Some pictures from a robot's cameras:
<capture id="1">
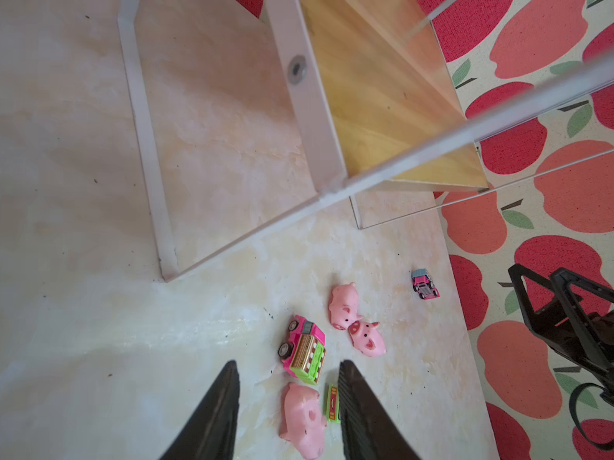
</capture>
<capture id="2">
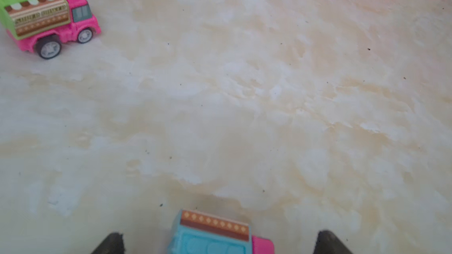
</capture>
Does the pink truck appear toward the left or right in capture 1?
Right.
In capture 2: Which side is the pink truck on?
Left.
